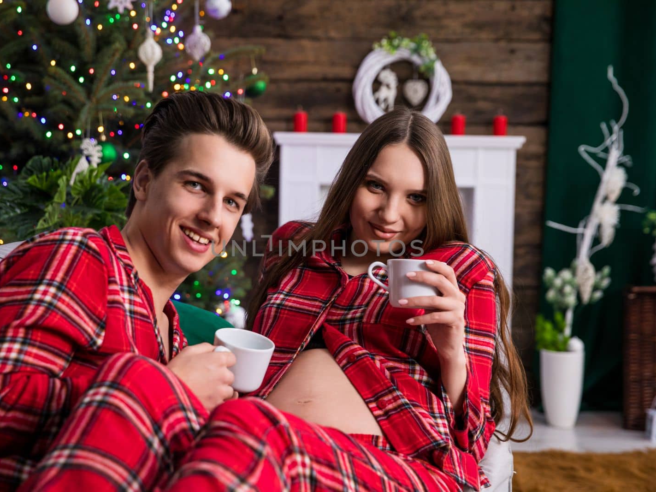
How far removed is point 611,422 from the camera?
3712 mm

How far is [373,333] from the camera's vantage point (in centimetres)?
145

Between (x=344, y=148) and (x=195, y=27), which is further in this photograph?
(x=344, y=148)

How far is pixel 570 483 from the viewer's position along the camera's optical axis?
267cm

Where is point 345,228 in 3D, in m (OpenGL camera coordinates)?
(0.05, 0.05, -1.69)

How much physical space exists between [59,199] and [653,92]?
346 cm

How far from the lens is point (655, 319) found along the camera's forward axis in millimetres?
3409

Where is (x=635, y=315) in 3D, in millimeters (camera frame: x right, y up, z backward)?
(1690, -380, -3437)

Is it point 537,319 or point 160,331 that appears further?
point 537,319

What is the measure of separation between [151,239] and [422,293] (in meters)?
0.54

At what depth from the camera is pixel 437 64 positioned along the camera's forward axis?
150 inches

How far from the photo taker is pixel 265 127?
1.34 metres

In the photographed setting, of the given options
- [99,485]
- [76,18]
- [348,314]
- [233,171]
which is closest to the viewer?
[99,485]

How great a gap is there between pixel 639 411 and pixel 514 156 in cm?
163

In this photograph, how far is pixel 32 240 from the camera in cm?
106

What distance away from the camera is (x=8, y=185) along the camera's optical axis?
2316 millimetres

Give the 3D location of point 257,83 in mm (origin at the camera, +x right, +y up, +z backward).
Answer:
(-357, 819, -3111)

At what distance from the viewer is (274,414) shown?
0.92 m

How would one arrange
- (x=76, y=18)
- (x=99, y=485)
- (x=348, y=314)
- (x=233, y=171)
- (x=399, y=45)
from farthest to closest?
(x=399, y=45)
(x=76, y=18)
(x=348, y=314)
(x=233, y=171)
(x=99, y=485)

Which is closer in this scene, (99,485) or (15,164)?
(99,485)

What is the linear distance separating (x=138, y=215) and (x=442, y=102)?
2.90 m

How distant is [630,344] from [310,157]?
2117mm

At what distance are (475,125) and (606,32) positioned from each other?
95 centimetres
